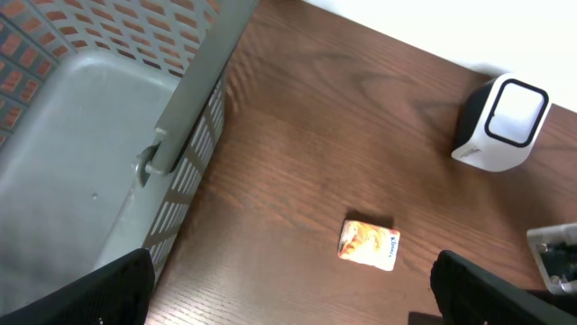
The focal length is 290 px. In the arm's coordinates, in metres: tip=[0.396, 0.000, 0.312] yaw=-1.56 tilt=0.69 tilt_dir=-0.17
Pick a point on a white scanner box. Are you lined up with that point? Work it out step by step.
White scanner box: pixel (508, 106)
Going straight down, the gripper lands at: (256, 238)
Gap right in the image ≈ 0.338 m
Gap up in the image ≈ 0.179 m
Image right, in the arm's axes = (cos(yaw), sin(yaw)) = (cos(-1.56), sin(-1.56)) = (0.011, -1.000)
Image up, in the arm's axes = (-sin(yaw), cos(yaw)) = (1.000, 0.011)
Move = gap right · image right + gap up · image up = 0.338 · (0.011, -1.000) + 0.179 · (1.000, 0.011) = (0.183, -0.336) m
New position = tip + move = (0.396, 0.000) + (0.183, -0.336) = (0.579, -0.336) m
Distance to move = √(0.183² + (-0.336)²) = 0.383 m
Lined up (within 0.02 m)? 0.383 ≥ 0.02, so no
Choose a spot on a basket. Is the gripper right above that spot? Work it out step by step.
Basket: pixel (113, 63)
Going straight down, the gripper lands at: (256, 238)
Gap right in the image ≈ -0.209 m
Gap up in the image ≈ 0.237 m
Image right, in the arm's axes = (cos(yaw), sin(yaw)) = (cos(-1.56), sin(-1.56)) = (0.011, -1.000)
Image up, in the arm's axes = (-sin(yaw), cos(yaw)) = (1.000, 0.011)
Move = gap right · image right + gap up · image up = -0.209 · (0.011, -1.000) + 0.237 · (1.000, 0.011) = (0.235, 0.212) m
New position = tip + move = (0.396, 0.000) + (0.235, 0.212) = (0.631, 0.212) m
Distance to move = √(0.235² + 0.212²) = 0.316 m
Lined up (within 0.02 m)? 0.316 ≥ 0.02, so no
